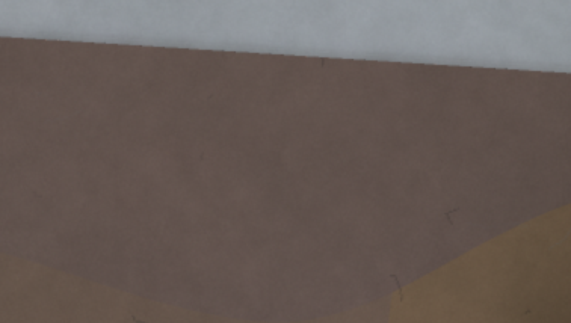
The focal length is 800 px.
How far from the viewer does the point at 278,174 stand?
0.12m

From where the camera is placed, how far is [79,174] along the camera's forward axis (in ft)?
0.39

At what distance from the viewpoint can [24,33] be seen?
11.3cm

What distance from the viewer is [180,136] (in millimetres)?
118

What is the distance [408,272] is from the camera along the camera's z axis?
0.416ft

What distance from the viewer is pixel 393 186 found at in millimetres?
124

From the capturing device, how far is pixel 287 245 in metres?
0.12

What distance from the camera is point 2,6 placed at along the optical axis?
0.11 metres

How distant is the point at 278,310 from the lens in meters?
0.12
